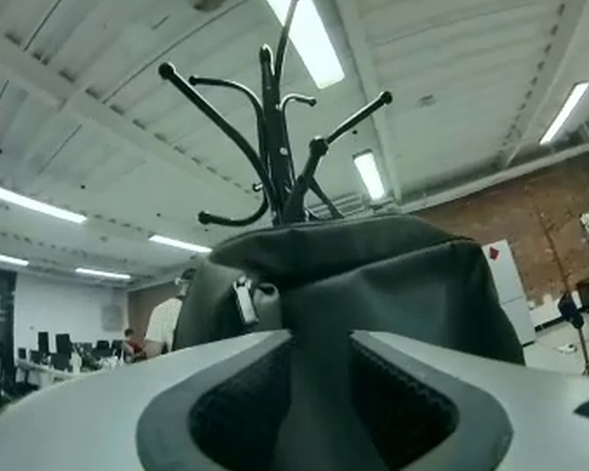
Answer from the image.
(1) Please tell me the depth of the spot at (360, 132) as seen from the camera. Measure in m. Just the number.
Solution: 2.41
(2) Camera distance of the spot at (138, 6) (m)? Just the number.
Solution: 1.00
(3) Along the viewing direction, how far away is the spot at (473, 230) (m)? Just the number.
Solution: 3.40
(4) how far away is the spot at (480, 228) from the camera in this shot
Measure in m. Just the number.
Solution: 3.36
